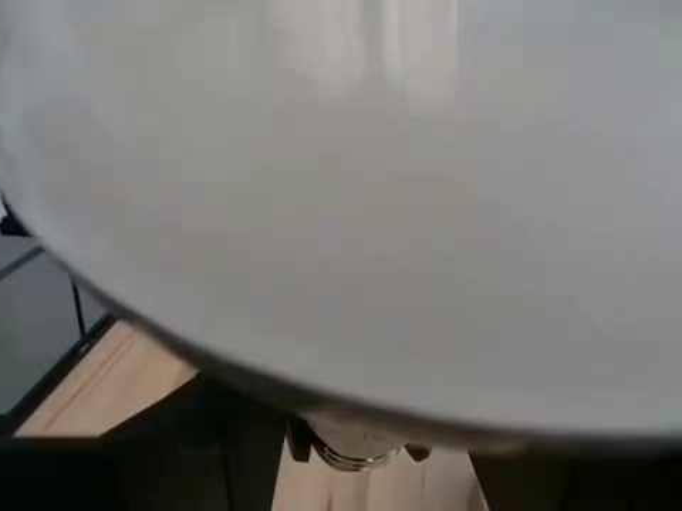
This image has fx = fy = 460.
Q: how much behind the point at (229, 474) is the point at (105, 330)
Measure in meters.
A: 0.411m
Q: Along the optical axis, what's the offset from the point at (537, 490) to the point at (51, 293), in meters?
A: 1.921m
Q: Tell me the distance from the camera to the point at (642, 474). Measure in meters.
A: 0.049m
Q: In this image, which is closer: the point at (27, 320) or the point at (218, 395)?
A: the point at (218, 395)
Q: Kindly provide the distance between the point at (218, 395) and the point at (537, 490). Measure in meters.
A: 0.049m
Q: How far is the point at (51, 293) away from the point at (27, 320), in meters?
A: 0.201m
